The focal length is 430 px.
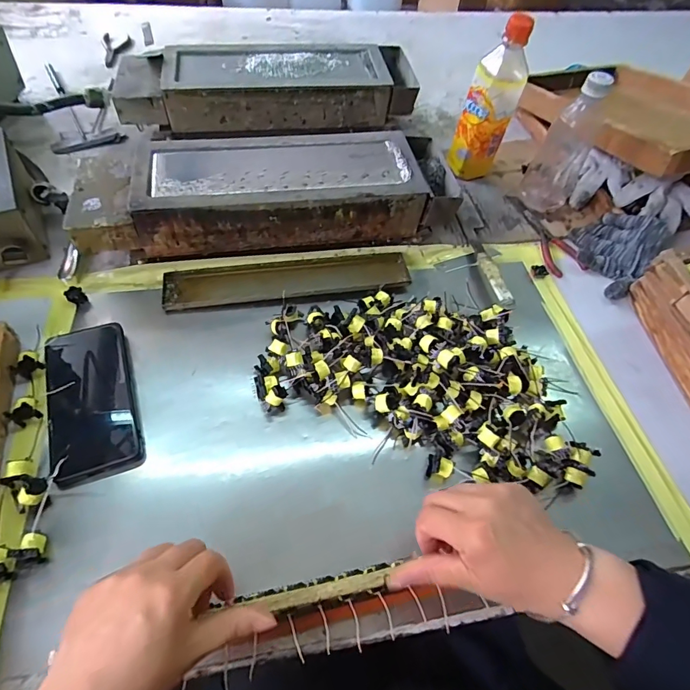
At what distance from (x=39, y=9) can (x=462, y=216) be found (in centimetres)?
98.5

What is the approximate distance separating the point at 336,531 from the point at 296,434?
96mm

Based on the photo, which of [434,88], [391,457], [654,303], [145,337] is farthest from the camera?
[434,88]

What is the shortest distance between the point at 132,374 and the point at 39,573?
0.19 meters

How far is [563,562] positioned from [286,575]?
223 mm

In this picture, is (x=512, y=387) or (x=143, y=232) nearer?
(x=512, y=387)

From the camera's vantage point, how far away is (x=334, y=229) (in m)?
0.53

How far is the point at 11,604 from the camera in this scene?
33.3 centimetres

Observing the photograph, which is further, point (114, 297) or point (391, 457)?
point (114, 297)

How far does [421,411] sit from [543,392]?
138 millimetres

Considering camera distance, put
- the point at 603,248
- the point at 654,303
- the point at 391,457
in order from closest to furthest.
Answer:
1. the point at 391,457
2. the point at 654,303
3. the point at 603,248

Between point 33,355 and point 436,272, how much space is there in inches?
18.69

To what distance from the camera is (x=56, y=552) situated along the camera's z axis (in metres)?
0.36

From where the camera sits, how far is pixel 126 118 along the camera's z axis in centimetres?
62.6

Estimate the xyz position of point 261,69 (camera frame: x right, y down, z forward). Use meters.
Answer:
(-0.128, -0.423, 0.657)

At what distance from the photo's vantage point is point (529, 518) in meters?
0.30

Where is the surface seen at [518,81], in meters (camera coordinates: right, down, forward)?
(0.228, -0.348, 0.575)

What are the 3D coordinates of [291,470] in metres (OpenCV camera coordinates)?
(-0.051, 0.118, 0.412)

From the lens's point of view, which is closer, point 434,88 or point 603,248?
point 603,248

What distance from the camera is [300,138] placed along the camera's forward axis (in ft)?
1.83

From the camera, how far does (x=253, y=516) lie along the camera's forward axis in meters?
0.39

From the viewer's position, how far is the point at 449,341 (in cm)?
49.0

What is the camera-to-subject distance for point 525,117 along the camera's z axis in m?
0.77
